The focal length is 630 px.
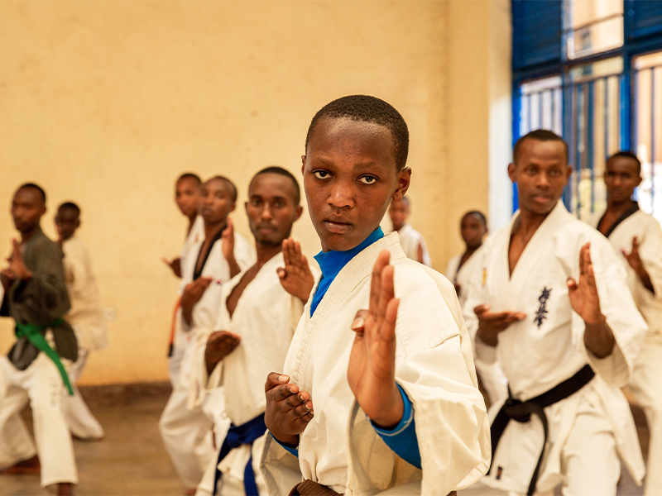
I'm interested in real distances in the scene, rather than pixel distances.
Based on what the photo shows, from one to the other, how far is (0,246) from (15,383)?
2.42 metres

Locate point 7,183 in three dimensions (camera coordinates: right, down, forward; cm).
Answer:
(-315, -63, 615)

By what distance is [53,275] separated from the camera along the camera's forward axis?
4.06m

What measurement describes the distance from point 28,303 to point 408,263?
3.51 metres

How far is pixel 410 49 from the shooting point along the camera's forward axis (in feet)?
23.3

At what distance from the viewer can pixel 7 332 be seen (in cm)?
617

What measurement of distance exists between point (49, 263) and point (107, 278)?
241 cm

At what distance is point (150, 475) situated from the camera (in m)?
4.58

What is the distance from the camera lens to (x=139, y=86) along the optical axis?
6.43m

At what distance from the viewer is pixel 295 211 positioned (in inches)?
112

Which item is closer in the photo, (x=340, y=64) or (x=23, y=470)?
(x=23, y=470)

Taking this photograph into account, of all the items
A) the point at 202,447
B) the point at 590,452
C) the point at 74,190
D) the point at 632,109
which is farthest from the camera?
the point at 74,190

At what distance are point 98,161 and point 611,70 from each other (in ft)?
16.1

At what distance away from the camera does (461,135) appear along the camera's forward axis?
7.02 meters

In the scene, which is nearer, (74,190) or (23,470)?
(23,470)

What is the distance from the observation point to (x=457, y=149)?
7.08m

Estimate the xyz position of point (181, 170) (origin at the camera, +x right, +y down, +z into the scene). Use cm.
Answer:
(-155, -80, 654)

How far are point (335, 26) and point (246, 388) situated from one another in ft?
17.2

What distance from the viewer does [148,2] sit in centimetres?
642

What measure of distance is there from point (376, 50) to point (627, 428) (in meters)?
5.31

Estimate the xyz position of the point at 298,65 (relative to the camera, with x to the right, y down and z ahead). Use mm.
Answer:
(-351, -1962, 6793)

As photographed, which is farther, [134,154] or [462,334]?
[134,154]

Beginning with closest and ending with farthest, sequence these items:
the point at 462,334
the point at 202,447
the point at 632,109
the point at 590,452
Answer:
the point at 462,334
the point at 590,452
the point at 202,447
the point at 632,109
